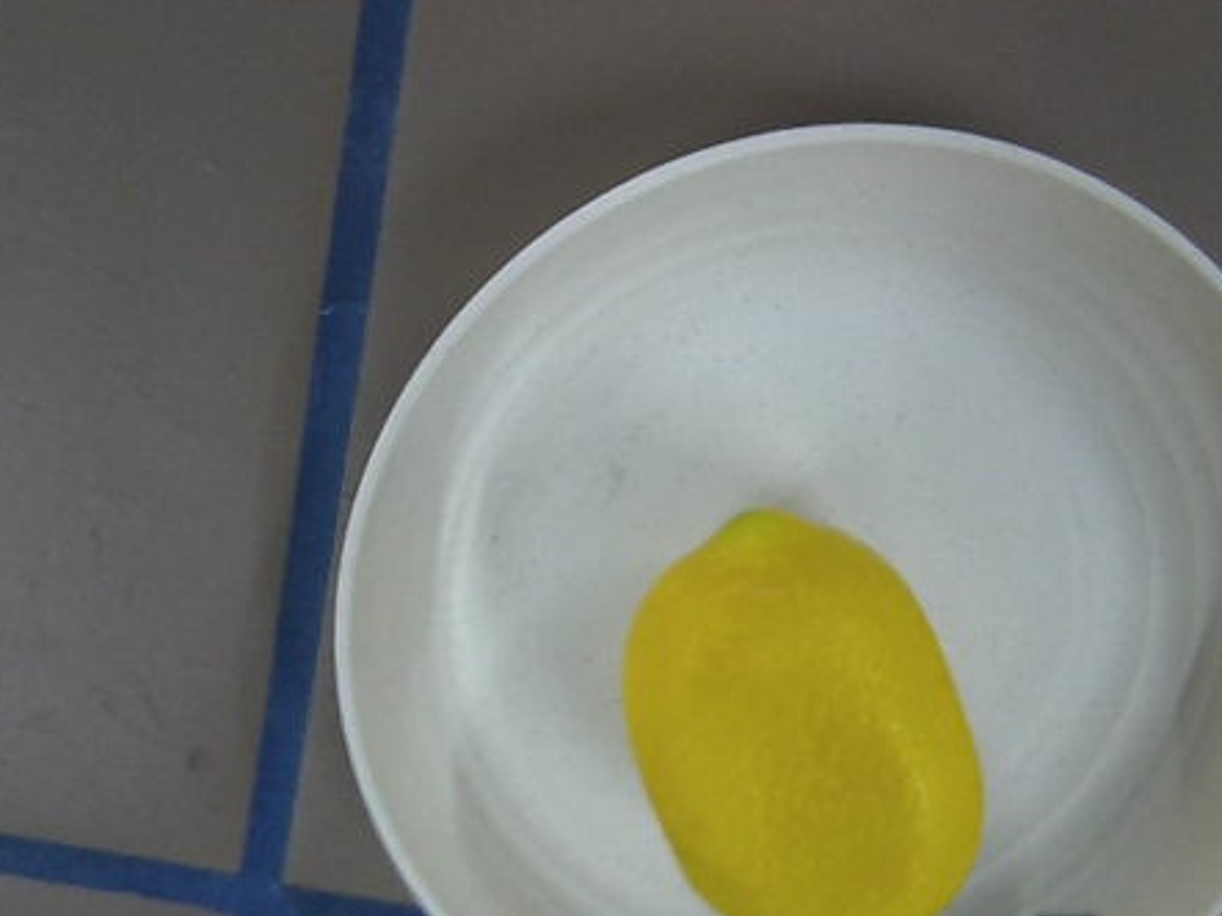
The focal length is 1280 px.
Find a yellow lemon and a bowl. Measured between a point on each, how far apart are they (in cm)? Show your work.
Yellow lemon: at (793, 710), depth ≈ 22.0 cm
Bowl: at (908, 337), depth ≈ 26.3 cm
Difference across the image ≈ 7.6 cm
Depth difference = 26.3 − 22.0 = 4.3 cm
Total distance = √(difference across the image² + depth difference²) = √(7.6² + 4.3²) = 8.7 cm
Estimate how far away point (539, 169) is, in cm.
26.0
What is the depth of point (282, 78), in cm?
25.8
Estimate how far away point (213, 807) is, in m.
0.29
